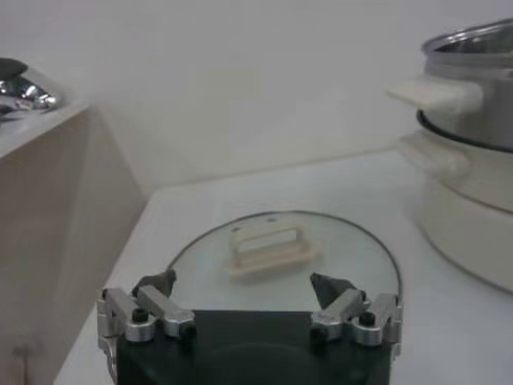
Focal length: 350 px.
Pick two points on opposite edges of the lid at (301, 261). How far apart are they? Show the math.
Physical span: about 28.0 cm
Opposite edges: (174, 261), (394, 261)
Span in the image = 394 - 174 = 220 px
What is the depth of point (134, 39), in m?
0.602
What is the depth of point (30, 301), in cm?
89.0
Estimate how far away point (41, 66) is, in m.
0.629
